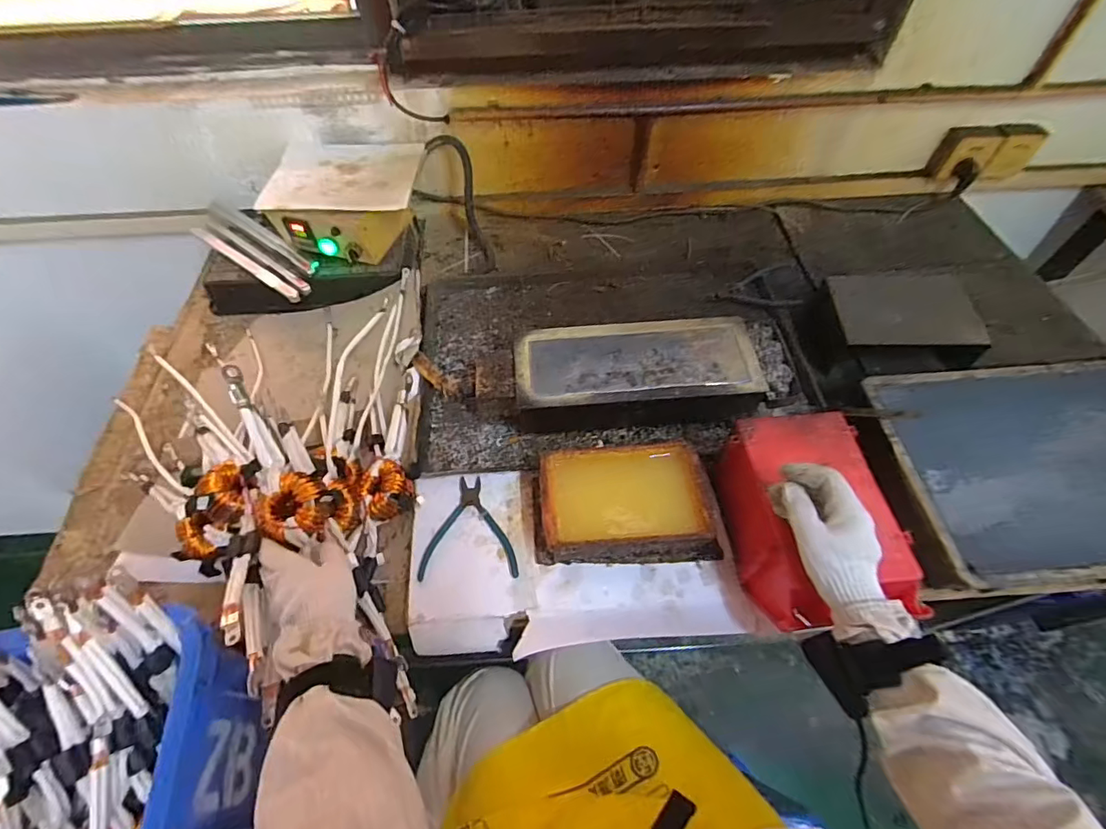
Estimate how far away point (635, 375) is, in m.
0.692
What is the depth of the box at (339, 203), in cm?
89.8
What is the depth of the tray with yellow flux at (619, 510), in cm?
63.4
